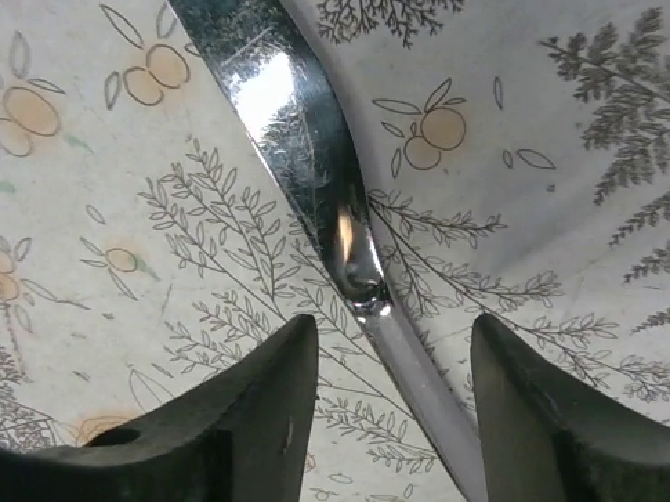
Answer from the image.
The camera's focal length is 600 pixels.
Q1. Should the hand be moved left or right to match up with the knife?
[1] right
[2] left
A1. [2]

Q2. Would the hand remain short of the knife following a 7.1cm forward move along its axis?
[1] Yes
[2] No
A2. [2]

